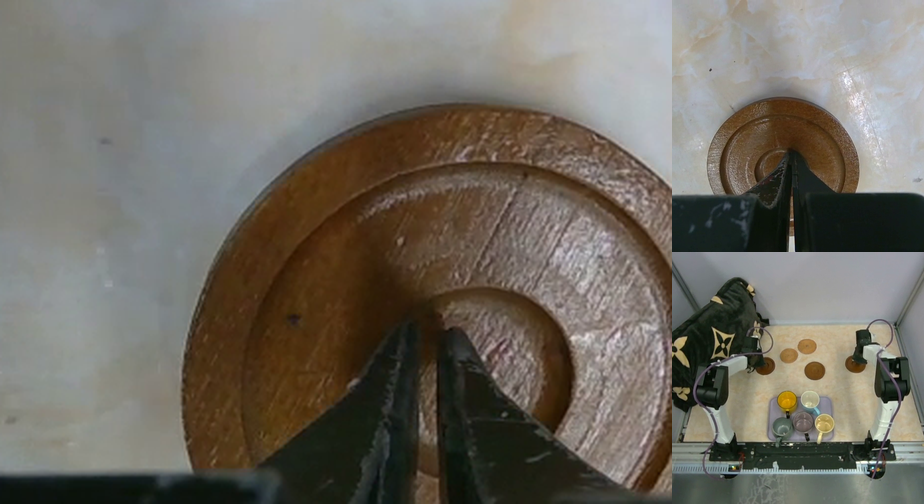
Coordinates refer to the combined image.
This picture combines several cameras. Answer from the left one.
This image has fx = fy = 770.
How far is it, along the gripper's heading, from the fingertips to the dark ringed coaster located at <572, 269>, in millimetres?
About 12 mm along the axis.

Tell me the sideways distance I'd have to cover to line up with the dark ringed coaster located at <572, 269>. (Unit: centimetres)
That's 2.8 cm to the right.

